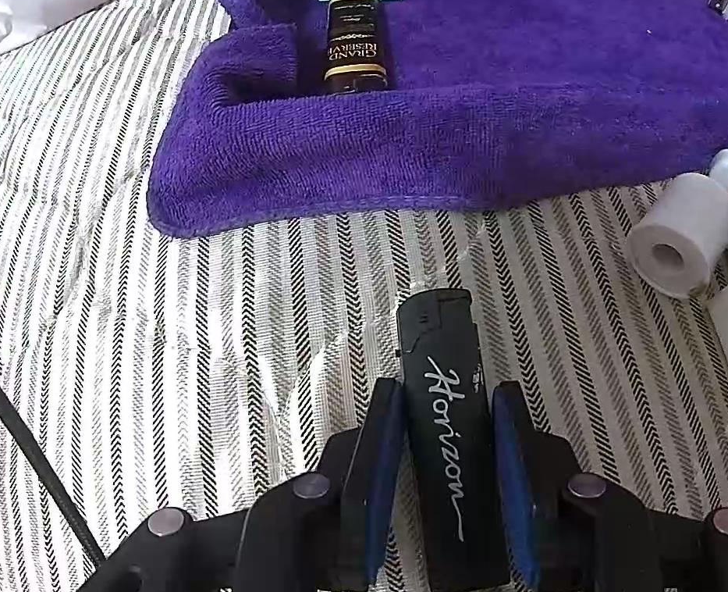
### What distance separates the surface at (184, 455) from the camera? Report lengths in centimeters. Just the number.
12.7

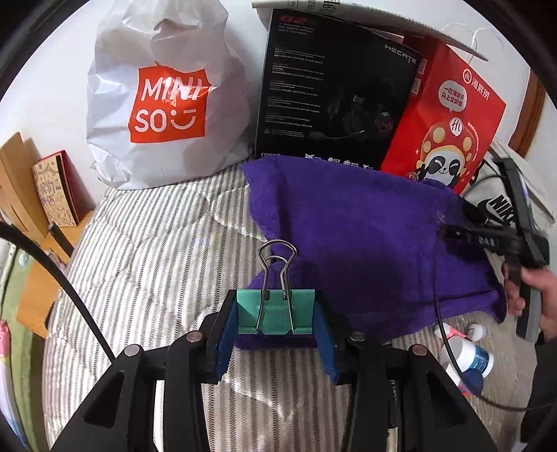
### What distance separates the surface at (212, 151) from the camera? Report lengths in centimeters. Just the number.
23.7

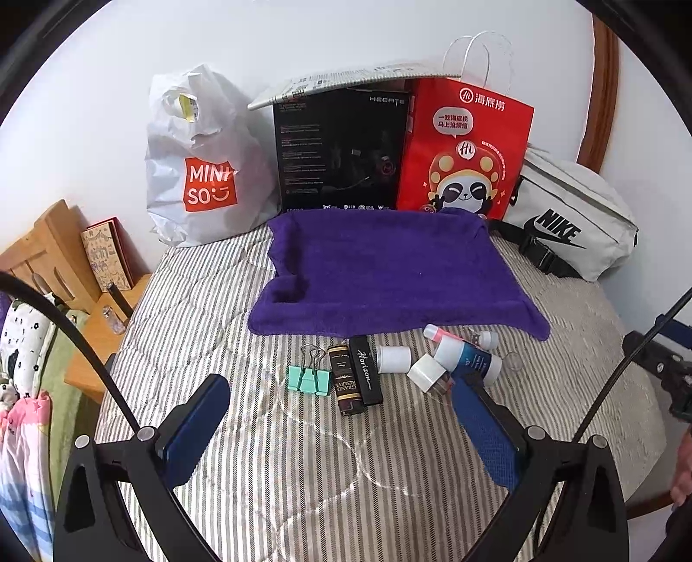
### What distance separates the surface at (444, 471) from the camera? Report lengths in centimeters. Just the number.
19.9

